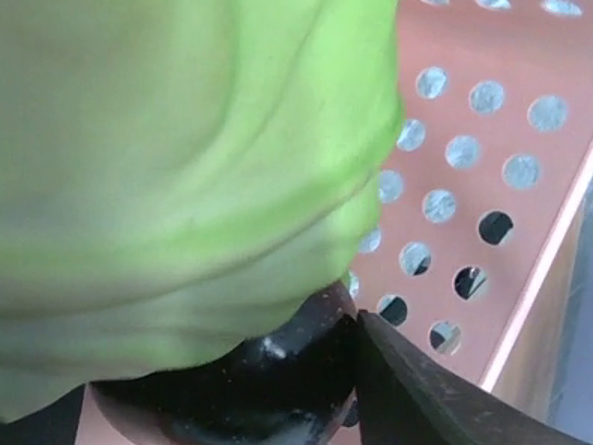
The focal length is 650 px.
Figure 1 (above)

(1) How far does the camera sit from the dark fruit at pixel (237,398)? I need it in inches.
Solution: 4.8
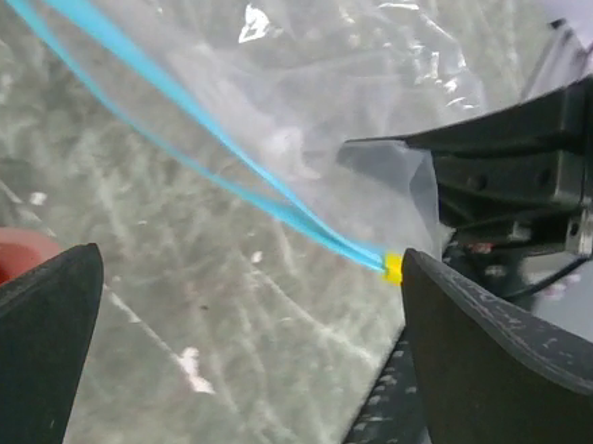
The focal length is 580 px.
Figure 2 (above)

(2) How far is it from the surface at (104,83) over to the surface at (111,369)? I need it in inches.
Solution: 6.4
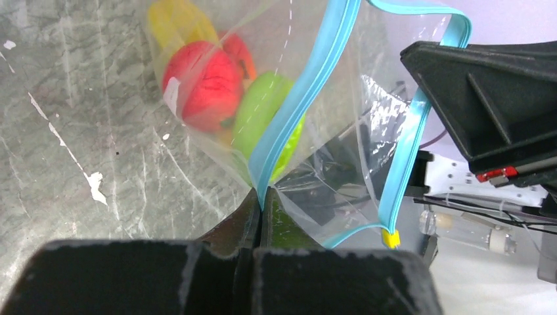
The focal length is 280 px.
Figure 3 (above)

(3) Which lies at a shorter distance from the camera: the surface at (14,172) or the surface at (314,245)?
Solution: surface at (314,245)
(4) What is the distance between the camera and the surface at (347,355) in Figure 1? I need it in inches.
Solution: 5.3
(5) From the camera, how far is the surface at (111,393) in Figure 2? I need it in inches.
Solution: 12.3
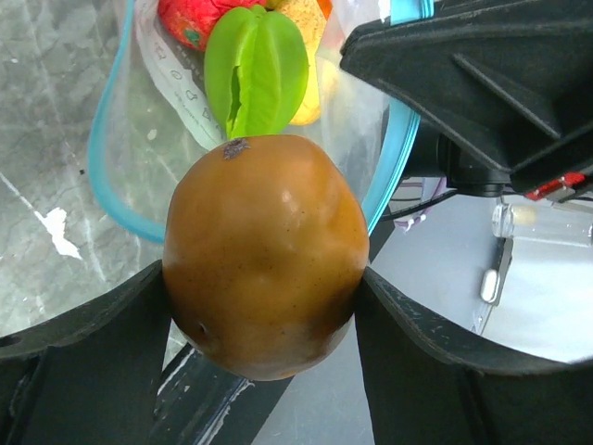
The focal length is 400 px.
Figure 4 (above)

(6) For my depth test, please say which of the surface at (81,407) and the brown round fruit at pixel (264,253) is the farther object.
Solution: brown round fruit at pixel (264,253)
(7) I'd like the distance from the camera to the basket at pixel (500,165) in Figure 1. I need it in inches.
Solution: 6.4
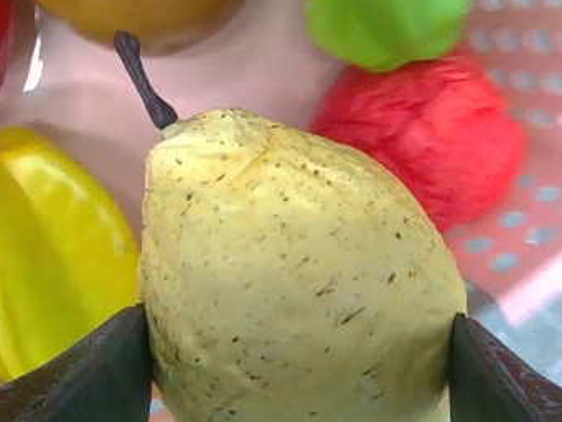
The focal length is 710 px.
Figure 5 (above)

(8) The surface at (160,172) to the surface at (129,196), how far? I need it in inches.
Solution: 4.4
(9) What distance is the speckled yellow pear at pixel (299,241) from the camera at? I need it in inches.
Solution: 4.9
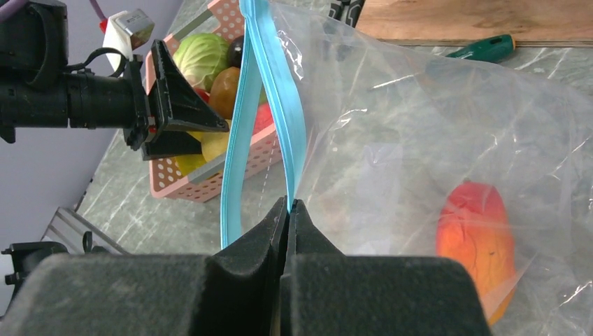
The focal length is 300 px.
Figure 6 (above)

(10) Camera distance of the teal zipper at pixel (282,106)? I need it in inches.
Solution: 4.9
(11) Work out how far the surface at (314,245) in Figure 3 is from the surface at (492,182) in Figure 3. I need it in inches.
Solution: 6.2
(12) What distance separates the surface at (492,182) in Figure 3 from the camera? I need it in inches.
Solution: 6.8
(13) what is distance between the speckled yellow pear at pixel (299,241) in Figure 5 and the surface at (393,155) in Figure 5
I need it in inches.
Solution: 3.5
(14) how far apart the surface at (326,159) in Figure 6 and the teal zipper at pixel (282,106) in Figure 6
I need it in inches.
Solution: 9.4
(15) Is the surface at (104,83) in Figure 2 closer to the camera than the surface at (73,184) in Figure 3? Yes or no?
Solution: no
